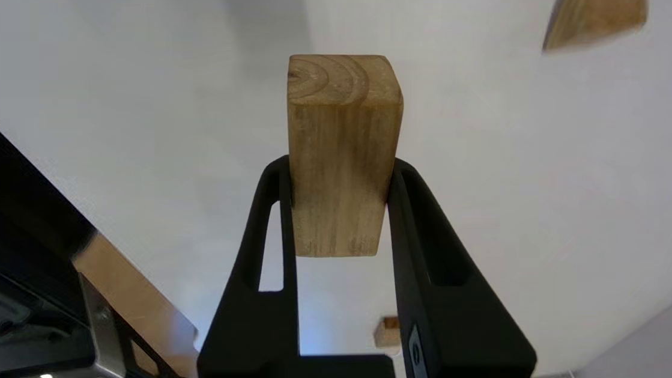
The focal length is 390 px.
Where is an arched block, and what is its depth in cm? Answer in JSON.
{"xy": [340, 150], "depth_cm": 10.0}
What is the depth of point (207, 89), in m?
0.193
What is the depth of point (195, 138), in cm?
21.6
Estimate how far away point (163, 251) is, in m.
0.296
